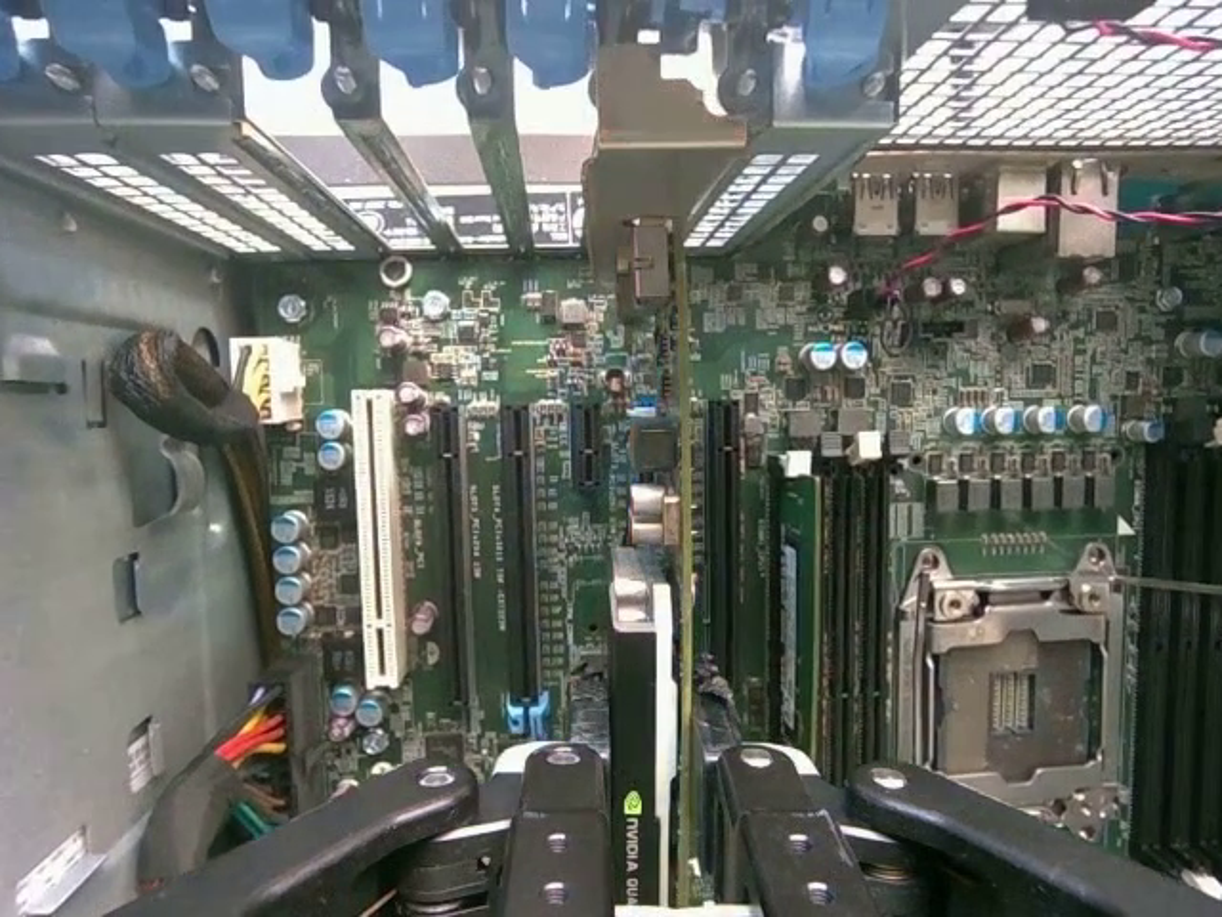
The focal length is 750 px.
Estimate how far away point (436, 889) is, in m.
0.091
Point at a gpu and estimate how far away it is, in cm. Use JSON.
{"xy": [644, 669], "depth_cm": 12.4}
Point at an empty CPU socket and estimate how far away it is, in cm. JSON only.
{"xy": [1014, 698], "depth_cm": 24.2}
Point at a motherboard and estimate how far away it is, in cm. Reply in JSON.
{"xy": [571, 365], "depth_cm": 22.5}
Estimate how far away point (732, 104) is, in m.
0.117
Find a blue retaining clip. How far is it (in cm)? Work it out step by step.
Position in the image: (552, 39)
Edges: (510, 44), (592, 44)
Apparent size = 592 - 510 = 82 px
Actual size: about 1.2 cm
Depth = focal length * actual size / apparent size = 750 * 1.2 / 82 = 11.0 cm
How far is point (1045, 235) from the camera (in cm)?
20.7
